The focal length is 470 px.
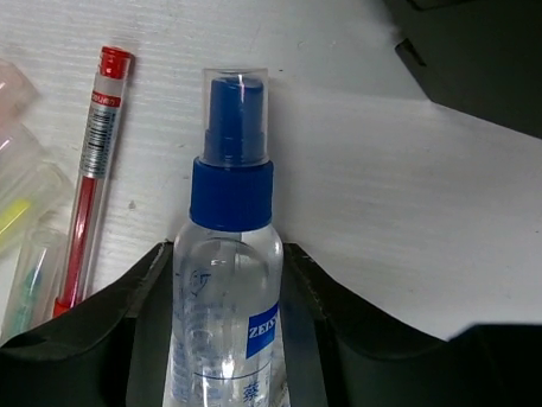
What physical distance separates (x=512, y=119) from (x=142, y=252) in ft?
0.359

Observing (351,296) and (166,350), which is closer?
(351,296)

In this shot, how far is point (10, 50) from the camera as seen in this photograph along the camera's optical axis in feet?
0.416

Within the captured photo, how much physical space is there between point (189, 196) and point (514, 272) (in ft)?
0.350

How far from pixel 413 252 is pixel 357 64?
0.202 feet

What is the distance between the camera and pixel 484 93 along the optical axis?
94mm

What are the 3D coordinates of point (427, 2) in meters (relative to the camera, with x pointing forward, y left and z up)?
(0.089, -0.029, 0.038)

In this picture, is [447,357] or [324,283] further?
[324,283]

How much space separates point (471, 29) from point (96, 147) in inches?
3.93

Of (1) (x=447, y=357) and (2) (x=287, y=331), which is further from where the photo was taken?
(2) (x=287, y=331)

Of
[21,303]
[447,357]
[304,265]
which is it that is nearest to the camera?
[447,357]

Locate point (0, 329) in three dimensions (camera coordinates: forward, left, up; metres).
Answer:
(0.157, 0.096, -0.045)

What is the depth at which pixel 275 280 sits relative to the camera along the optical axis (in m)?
0.132

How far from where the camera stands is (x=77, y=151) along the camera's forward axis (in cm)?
13.8

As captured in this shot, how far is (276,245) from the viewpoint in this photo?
0.434ft

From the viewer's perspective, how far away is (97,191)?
5.45 inches

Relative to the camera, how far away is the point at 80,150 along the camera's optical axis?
0.138 metres

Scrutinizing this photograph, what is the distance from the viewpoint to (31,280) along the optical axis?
0.151 metres

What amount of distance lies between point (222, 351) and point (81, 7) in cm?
10.3

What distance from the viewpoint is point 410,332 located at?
7.9 cm

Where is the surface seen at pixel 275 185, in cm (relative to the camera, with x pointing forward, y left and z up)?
(14.4, -0.1, 0.6)

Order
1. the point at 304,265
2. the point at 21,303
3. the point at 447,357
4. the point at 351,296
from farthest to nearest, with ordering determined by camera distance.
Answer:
the point at 21,303, the point at 304,265, the point at 351,296, the point at 447,357

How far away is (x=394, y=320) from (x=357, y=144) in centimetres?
6.7
